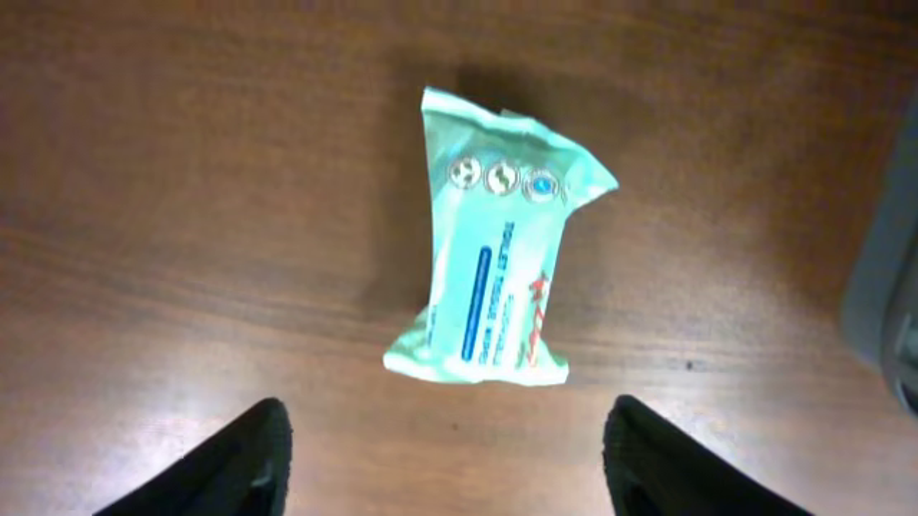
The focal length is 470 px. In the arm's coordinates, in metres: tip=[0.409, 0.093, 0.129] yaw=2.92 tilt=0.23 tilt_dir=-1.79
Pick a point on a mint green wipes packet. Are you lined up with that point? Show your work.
Mint green wipes packet: at (514, 177)
Where the gripper would land: (458, 298)
Gap right in the image ≈ 0.019 m
Gap up in the image ≈ 0.045 m
Image right, in the arm's axes = (cos(yaw), sin(yaw)) = (cos(2.92), sin(2.92)) = (-0.976, 0.220)
Image up, in the arm's axes = (-sin(yaw), cos(yaw)) = (-0.220, -0.976)
Move = gap right · image right + gap up · image up = 0.019 · (-0.976, 0.220) + 0.045 · (-0.220, -0.976) = (-0.028, -0.040) m
New position = tip + move = (0.409, 0.093) + (-0.028, -0.040) = (0.381, 0.053) m
Length of the move = √((-0.028)² + (-0.040)²) = 0.049 m
Lined up (within 0.02 m)? 0.049 ≥ 0.02, so no
